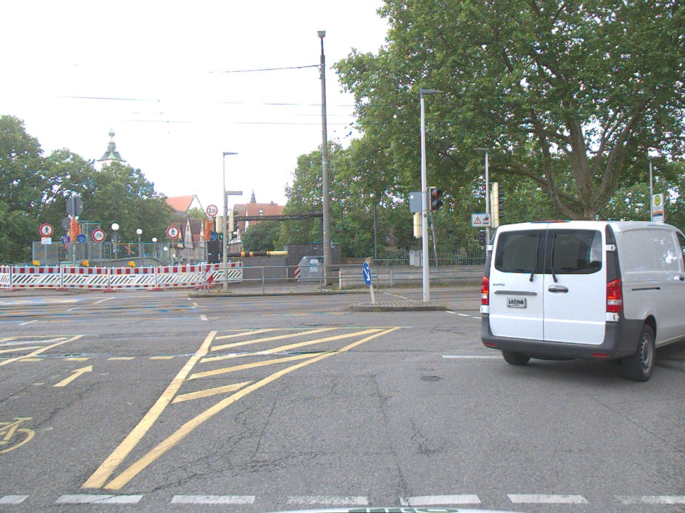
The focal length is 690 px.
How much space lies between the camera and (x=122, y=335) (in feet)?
43.4

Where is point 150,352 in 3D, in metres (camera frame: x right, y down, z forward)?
(-2.97, 1.41, 10.84)

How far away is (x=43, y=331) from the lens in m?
14.4

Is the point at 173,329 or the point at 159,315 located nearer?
the point at 173,329

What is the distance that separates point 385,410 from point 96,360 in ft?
16.6

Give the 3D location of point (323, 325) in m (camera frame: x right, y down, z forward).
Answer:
(-0.38, 1.34, 14.09)

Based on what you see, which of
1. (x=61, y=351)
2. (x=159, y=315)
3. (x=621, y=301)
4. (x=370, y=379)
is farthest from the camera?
(x=159, y=315)

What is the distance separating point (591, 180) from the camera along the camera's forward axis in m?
34.8

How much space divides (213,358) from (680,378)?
248 inches

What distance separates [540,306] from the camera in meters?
8.03

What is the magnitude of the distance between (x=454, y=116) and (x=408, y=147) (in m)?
3.03

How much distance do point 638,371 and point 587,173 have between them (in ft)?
95.1

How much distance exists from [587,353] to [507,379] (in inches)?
43.9

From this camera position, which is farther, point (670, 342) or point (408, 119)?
point (408, 119)

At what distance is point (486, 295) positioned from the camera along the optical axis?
8.51 m

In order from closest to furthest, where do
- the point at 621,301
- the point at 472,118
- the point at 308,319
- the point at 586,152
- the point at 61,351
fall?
the point at 621,301 < the point at 61,351 < the point at 308,319 < the point at 472,118 < the point at 586,152

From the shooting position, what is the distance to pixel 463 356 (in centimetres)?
1003

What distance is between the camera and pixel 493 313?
27.6ft

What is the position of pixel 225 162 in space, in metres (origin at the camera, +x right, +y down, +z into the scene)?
(-4.50, -3.47, 26.80)

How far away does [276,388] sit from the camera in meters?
7.83

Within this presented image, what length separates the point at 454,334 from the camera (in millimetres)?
12361

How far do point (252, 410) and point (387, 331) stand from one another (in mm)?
6136
